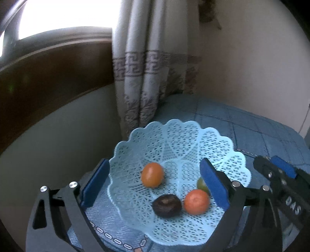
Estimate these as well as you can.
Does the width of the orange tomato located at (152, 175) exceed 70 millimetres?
no
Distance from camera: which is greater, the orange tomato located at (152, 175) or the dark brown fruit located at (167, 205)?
orange tomato
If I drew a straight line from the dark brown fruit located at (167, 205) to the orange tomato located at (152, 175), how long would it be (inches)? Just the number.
2.0
